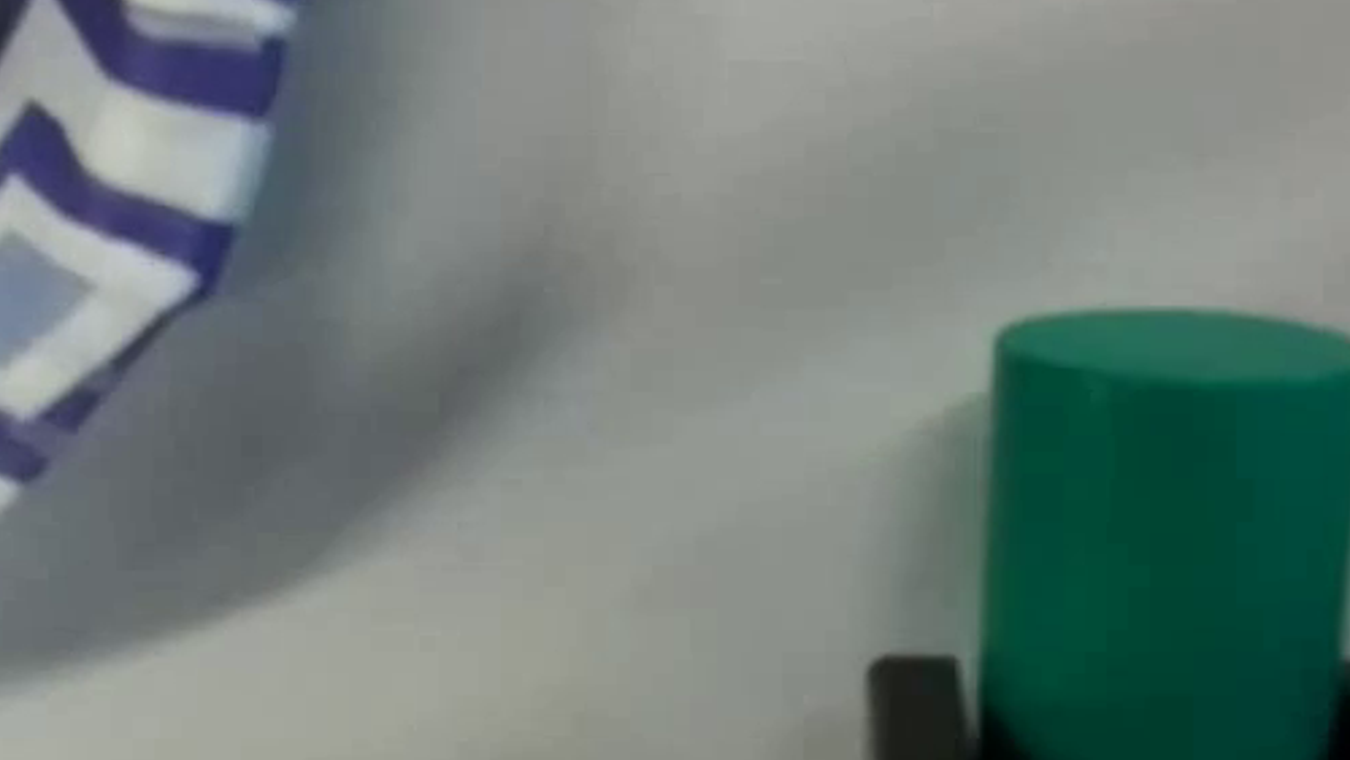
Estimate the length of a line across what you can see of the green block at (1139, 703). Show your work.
Actual size ≈ 2.8 cm
Edges: (977, 694), (1334, 715)
Size in pixels = sqrt((1334 - 977)^2 + (715 - 694)^2) = 358 px
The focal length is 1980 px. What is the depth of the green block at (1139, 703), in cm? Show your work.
Distance from the camera = focal length * actual size / size in pixels = 1980 * 2.8 / 358 = 15.5 cm
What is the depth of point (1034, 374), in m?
0.154
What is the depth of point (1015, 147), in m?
0.175
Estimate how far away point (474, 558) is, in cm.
19.0
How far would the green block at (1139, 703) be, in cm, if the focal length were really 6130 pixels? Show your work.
Distance from the camera = focal length * actual size / size in pixels = 6130 * 2.8 / 358 = 47.9 cm
